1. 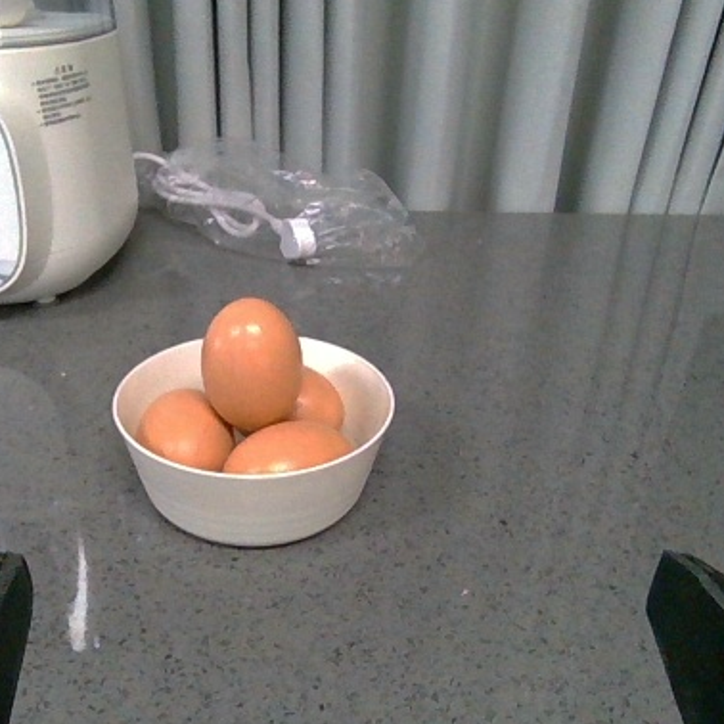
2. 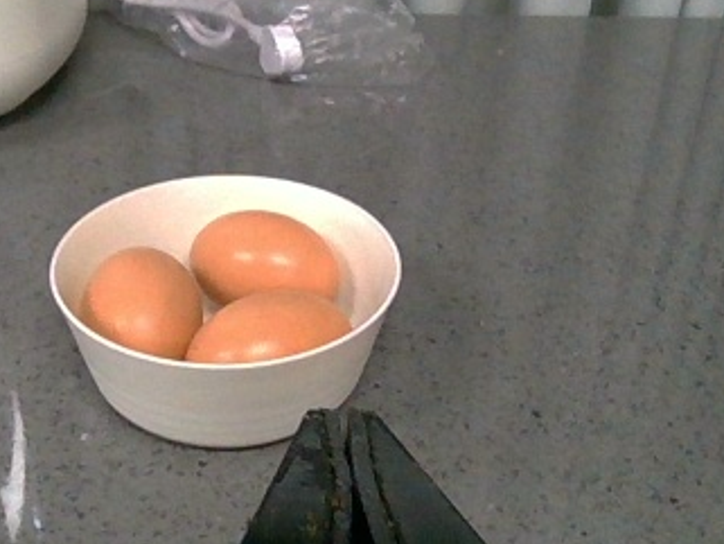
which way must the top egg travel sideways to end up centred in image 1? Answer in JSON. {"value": "right"}
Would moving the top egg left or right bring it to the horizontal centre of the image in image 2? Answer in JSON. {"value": "right"}
